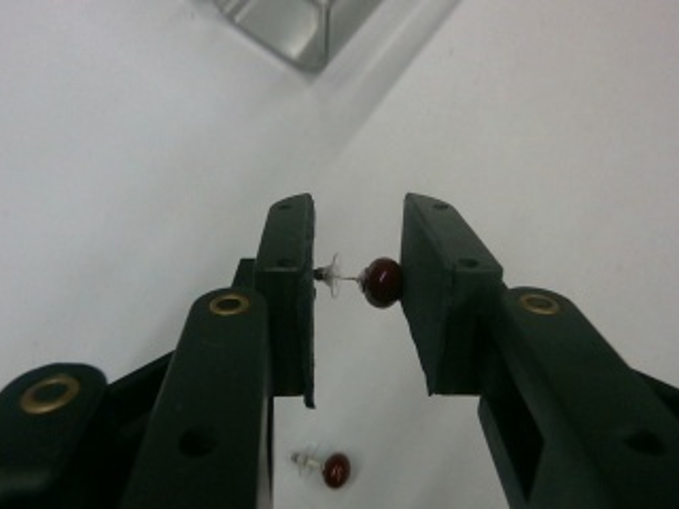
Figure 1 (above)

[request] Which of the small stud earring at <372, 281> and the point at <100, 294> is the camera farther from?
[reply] the point at <100, 294>
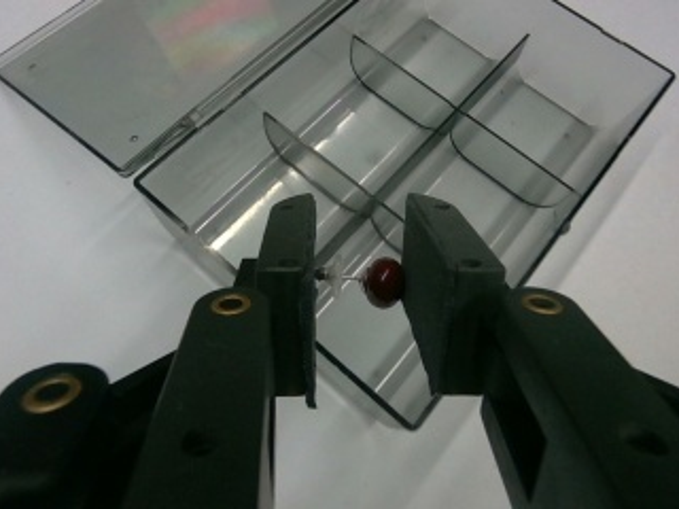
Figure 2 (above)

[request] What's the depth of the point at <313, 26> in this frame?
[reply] 189mm
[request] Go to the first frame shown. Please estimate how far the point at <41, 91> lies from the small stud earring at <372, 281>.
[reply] 167mm
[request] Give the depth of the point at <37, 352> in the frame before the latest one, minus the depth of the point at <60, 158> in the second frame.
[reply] -43mm
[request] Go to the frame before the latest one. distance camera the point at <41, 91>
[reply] 184mm
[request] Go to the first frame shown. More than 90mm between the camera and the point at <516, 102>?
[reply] yes
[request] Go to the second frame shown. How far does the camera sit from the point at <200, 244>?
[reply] 158mm
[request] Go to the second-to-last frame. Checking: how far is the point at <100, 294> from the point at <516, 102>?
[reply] 180mm
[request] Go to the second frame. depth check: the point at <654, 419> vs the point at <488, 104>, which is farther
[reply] the point at <488, 104>
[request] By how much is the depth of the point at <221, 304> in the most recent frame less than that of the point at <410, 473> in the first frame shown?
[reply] 82mm
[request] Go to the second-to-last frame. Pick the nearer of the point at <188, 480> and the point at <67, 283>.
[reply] the point at <188, 480>
